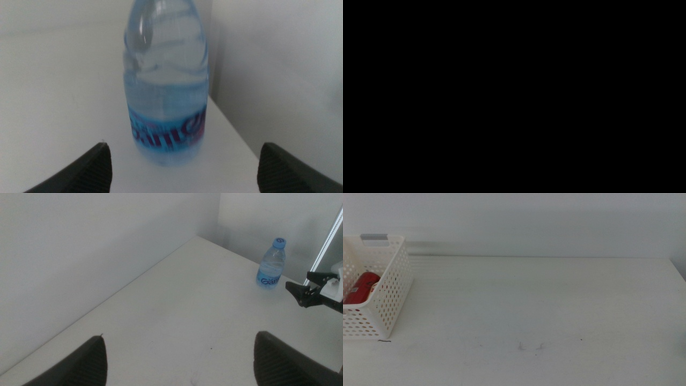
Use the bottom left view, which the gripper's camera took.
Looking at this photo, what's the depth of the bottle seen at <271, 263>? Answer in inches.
26.4 inches or so.
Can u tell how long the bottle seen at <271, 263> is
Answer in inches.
Around 5.9 inches long.
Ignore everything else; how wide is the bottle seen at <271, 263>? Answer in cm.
I'd say 6.0 centimeters.
